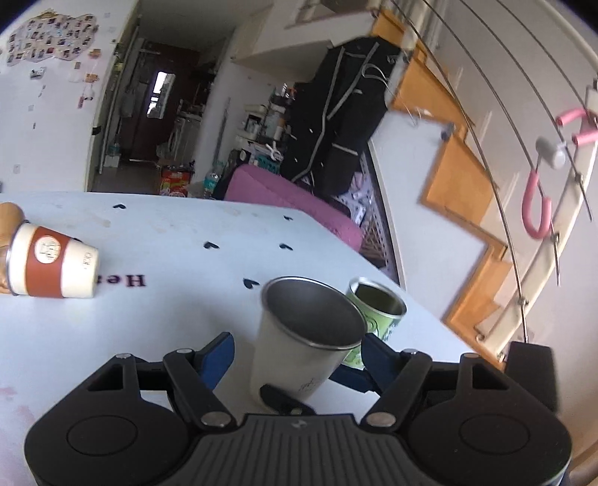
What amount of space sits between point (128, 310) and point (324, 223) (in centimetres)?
65.0

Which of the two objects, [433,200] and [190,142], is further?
[190,142]

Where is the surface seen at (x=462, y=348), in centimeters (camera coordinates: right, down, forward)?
(30.7, 14.2, 44.2)

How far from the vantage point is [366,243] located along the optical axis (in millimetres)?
897

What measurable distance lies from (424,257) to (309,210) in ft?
1.276

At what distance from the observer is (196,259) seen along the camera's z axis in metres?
0.407

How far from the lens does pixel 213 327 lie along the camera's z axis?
0.973ft

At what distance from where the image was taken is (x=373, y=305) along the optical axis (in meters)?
0.339

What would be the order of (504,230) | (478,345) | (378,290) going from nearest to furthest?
(378,290), (478,345), (504,230)

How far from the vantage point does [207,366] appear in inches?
4.25

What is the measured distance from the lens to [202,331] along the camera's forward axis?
0.934 ft

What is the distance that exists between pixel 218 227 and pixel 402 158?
573mm

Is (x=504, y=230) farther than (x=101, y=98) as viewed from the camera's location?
No

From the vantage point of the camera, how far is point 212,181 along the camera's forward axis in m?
2.084

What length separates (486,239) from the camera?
0.565 m

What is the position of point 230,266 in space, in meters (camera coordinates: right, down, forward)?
(-0.105, -0.009, 0.422)

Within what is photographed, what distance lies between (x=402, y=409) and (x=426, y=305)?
0.731 m

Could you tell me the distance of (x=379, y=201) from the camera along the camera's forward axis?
0.839 meters

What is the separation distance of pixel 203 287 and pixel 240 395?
16.9cm

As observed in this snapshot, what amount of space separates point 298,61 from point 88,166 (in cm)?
189.5

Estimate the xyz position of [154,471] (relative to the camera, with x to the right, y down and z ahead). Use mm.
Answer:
(-28, 39, 39)

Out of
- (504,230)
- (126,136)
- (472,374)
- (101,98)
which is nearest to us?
(472,374)

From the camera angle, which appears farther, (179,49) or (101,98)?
(179,49)
